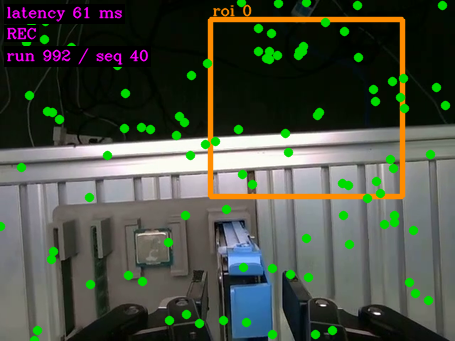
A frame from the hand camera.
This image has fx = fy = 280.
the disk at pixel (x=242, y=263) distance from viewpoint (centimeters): 14.6
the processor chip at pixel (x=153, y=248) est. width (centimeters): 3.6
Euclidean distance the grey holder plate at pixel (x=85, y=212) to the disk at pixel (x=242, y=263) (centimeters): 20.6
